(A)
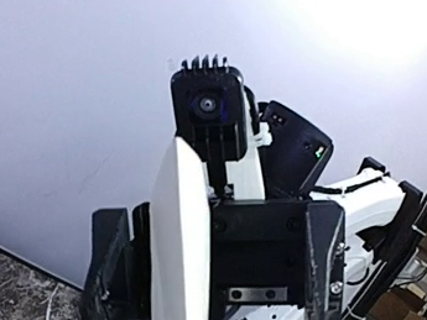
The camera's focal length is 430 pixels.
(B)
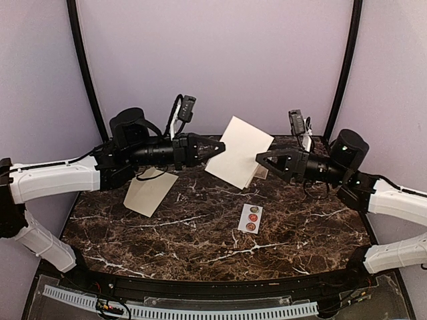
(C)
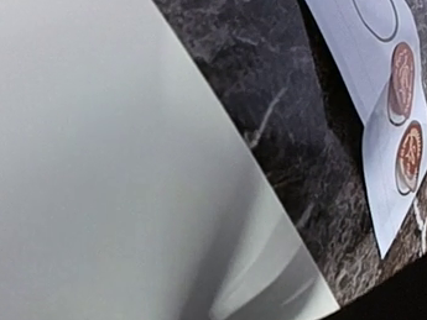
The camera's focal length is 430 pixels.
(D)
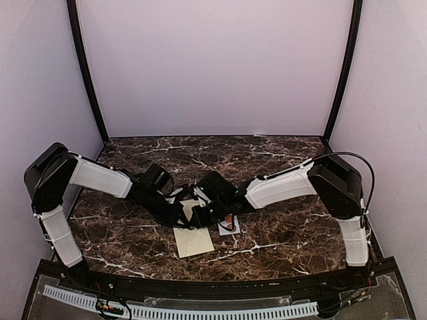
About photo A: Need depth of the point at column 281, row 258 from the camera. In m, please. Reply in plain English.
Its depth is about 0.236 meters.
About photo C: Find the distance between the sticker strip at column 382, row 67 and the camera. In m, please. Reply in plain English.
It's about 0.137 meters away.
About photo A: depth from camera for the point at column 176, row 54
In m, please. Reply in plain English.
Close to 0.644 meters.
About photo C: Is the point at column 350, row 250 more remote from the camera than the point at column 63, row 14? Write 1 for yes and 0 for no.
1
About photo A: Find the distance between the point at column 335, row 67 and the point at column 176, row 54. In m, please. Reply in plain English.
Around 0.252 meters.
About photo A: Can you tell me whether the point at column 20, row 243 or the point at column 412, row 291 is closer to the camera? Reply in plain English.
The point at column 20, row 243, I think.
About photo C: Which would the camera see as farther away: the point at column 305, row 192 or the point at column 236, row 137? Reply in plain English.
the point at column 305, row 192
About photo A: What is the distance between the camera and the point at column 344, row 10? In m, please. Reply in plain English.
About 0.632 meters from the camera.
